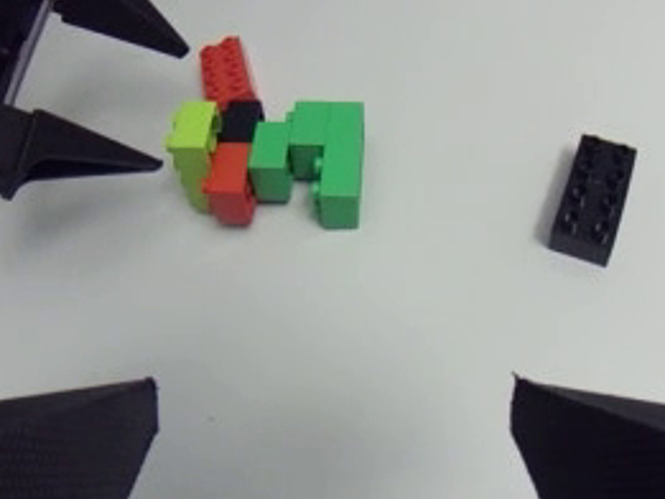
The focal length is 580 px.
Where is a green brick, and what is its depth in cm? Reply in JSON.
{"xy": [271, 143], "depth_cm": 29.8}
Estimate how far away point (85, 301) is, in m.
0.330
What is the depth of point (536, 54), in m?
0.340
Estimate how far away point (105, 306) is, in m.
0.324
